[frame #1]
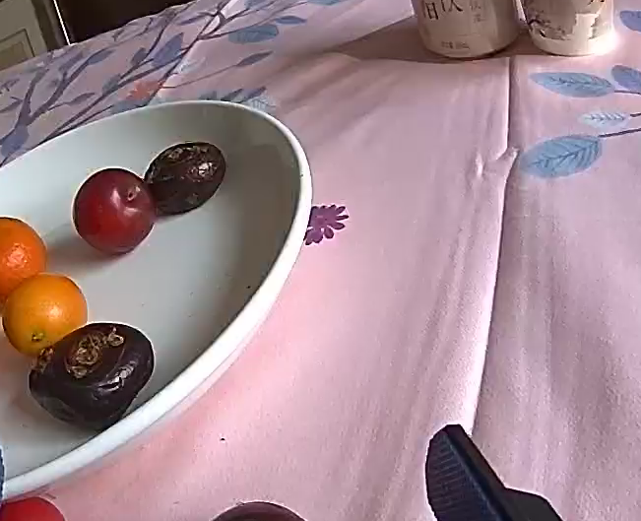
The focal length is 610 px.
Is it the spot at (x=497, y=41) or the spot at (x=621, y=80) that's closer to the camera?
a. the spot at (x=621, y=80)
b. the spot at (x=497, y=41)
a.
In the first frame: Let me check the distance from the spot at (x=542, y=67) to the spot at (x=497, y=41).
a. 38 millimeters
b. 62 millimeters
a.
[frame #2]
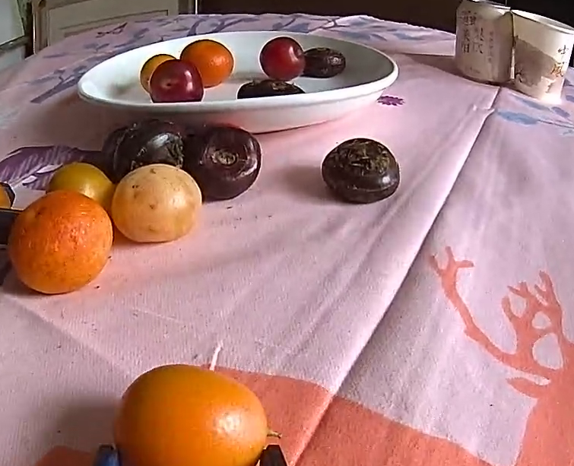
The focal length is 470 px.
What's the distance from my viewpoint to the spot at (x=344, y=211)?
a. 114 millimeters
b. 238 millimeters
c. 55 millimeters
b.
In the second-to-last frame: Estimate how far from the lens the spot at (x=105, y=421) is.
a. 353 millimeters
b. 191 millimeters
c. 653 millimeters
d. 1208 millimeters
b.
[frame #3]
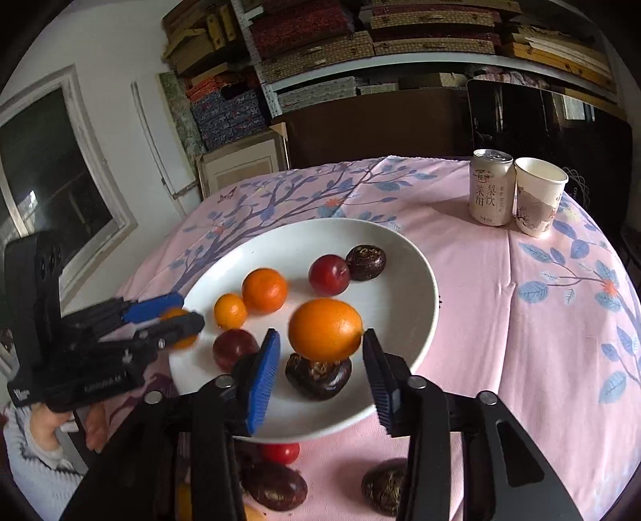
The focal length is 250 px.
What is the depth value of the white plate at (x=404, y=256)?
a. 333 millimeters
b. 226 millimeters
b.
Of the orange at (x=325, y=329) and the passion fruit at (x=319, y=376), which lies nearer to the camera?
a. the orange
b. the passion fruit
a.
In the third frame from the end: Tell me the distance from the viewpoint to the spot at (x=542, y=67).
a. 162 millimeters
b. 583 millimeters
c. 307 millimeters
c.
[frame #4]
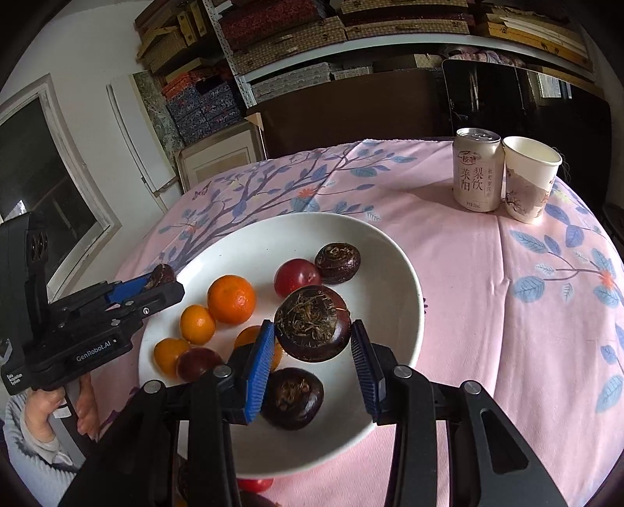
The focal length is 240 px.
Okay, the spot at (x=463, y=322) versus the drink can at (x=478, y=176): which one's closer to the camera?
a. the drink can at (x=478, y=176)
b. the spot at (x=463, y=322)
b.
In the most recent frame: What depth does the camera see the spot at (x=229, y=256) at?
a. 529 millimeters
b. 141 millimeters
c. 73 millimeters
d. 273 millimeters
d.
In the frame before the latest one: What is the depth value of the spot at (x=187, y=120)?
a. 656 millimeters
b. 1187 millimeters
b.
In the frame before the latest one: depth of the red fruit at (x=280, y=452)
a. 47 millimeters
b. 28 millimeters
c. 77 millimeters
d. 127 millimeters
d.
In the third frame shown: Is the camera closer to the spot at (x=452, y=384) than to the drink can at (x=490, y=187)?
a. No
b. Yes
b.
